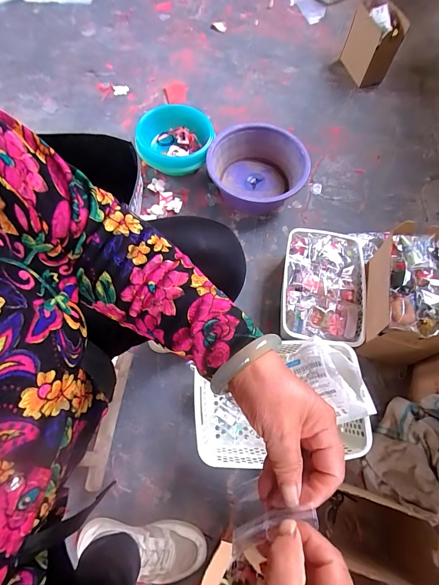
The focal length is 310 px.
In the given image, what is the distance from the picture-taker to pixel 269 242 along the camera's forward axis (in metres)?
0.925

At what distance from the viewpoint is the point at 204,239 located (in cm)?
36.4

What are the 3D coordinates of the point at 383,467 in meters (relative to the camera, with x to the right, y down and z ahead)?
(0.351, 0.376, 0.670)

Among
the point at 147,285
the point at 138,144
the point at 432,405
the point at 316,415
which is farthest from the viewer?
the point at 138,144

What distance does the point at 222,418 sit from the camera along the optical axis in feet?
1.988

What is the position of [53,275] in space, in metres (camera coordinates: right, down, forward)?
(-0.137, -0.014, 0.258)

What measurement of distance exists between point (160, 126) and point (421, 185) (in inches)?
34.62

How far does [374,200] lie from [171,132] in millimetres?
700

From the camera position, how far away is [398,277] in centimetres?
64.4

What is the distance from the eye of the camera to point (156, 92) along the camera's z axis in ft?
3.980

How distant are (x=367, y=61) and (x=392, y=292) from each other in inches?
37.55

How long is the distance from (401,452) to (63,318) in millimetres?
734

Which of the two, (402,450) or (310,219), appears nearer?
(402,450)

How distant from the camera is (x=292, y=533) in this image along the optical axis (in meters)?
0.210

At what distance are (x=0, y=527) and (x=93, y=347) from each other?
0.558 ft

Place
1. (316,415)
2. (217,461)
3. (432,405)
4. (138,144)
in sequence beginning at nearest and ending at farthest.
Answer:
(316,415)
(217,461)
(432,405)
(138,144)

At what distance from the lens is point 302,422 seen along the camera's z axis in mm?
234

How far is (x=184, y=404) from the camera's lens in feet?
2.401

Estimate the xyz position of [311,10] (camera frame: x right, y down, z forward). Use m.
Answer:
(0.437, -1.340, 1.483)

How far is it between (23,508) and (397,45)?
1441 mm

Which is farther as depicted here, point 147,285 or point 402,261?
point 402,261

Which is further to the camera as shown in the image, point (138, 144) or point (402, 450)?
point (138, 144)

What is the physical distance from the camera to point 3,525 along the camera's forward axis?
0.206 meters
